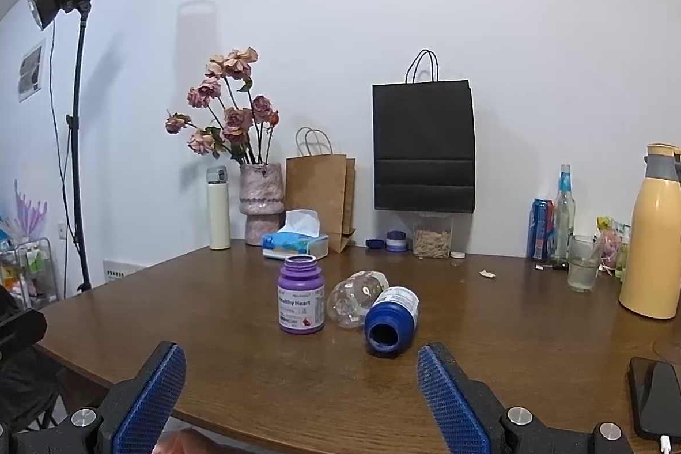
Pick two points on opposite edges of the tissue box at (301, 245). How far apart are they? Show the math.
Physical span ~ 16.3 cm
Edges: (262, 245), (328, 245)
Span in pixels = 328 - 262 = 66 px
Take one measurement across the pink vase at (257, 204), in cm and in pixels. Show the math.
Physical span ~ 12.8 cm
Edges: (239, 205), (283, 204)
Span in pixels = sqrt((283 - 239)**2 + (205 - 204)**2) = 44 px
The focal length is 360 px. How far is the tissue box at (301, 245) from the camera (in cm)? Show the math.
Depth = focal length * physical span / span in pixels = 360 * 16.3 / 66 = 88.9 cm
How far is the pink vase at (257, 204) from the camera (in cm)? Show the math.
Depth = focal length * physical span / span in pixels = 360 * 12.8 / 44 = 104.7 cm
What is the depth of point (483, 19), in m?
0.754
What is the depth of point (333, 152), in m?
1.008
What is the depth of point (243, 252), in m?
0.955
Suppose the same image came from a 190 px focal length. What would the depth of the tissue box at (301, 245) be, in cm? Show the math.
Depth = focal length * physical span / span in pixels = 190 * 16.3 / 66 = 46.9 cm
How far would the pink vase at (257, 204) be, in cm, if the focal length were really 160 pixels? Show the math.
Depth = focal length * physical span / span in pixels = 160 * 12.8 / 44 = 46.5 cm
